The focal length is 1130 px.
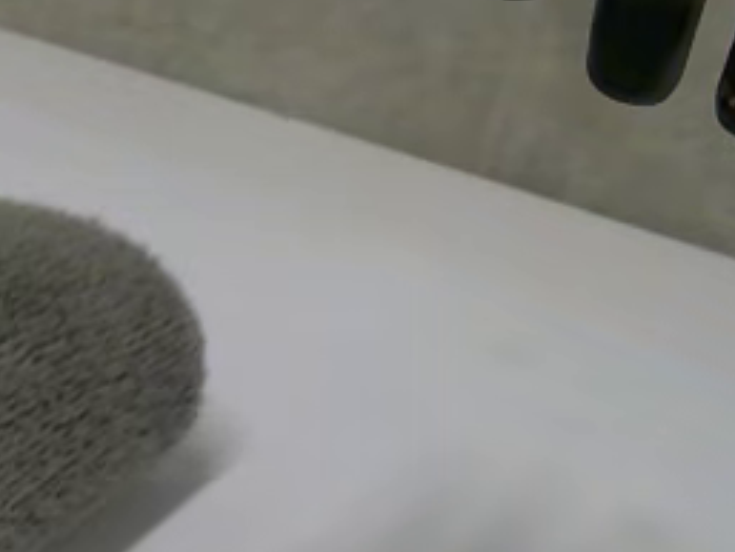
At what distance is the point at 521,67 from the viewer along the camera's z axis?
680 millimetres

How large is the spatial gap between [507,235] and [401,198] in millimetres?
64

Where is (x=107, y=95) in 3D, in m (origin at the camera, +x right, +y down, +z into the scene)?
(-0.162, -0.111, 0.709)

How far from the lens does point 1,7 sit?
847 millimetres

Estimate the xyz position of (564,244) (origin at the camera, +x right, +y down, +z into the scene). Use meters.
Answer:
(0.100, -0.015, 0.596)

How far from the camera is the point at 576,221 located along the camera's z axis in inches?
25.12

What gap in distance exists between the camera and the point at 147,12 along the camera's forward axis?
790 millimetres

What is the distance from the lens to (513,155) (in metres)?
0.695

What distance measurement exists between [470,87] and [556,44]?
57mm

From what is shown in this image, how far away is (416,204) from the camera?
0.618 metres

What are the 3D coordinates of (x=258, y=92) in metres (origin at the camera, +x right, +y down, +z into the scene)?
(-0.073, -0.119, 0.763)

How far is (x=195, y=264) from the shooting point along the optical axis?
47.1 cm

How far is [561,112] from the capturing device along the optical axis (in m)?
0.676

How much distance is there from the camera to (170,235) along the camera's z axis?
0.494m
